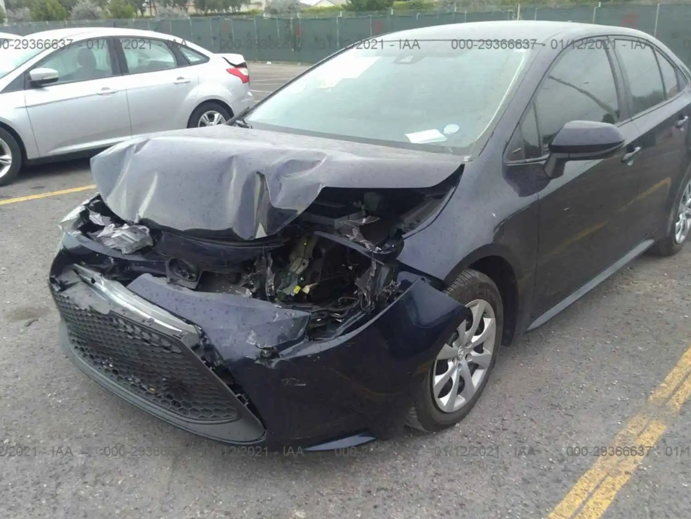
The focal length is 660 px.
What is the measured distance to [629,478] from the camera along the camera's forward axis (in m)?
2.69

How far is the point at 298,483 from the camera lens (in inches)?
103

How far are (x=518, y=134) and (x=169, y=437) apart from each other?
209 centimetres

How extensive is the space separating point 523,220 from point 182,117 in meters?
6.02

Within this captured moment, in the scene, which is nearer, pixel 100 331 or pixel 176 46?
pixel 100 331

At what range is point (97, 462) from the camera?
2704 mm

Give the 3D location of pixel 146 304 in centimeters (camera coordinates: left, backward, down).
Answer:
(75, -248, 17)

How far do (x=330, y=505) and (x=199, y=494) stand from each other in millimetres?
518

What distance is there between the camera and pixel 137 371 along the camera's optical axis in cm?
260

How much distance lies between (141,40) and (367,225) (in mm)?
6292

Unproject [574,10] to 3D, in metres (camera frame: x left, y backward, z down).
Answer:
(-7.70, -22.78, -8.35)

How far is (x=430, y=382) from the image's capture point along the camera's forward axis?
2709 mm

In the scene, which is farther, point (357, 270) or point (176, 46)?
point (176, 46)

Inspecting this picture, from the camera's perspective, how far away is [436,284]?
2.57m

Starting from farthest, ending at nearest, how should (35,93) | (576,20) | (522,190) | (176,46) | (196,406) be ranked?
1. (576,20)
2. (176,46)
3. (35,93)
4. (522,190)
5. (196,406)

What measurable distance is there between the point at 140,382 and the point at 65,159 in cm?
557

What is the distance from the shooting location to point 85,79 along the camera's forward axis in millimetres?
7370

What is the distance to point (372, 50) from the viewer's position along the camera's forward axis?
404 cm

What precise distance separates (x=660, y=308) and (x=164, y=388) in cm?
315

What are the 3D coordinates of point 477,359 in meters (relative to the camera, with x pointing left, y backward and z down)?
(-0.60, -2.99, 0.45)

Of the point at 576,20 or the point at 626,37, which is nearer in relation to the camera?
the point at 626,37

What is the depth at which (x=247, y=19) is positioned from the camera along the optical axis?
105 feet

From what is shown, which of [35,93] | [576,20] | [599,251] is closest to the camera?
[599,251]
